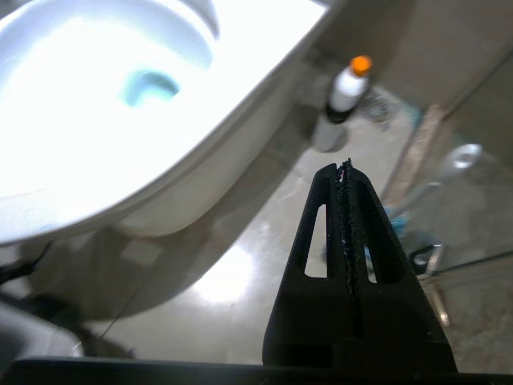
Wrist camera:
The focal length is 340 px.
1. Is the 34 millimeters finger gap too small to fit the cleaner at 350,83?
Yes
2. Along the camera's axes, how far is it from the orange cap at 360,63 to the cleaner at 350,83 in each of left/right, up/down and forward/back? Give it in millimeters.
14 millimeters to the left / 28 millimeters down / 26 millimeters forward
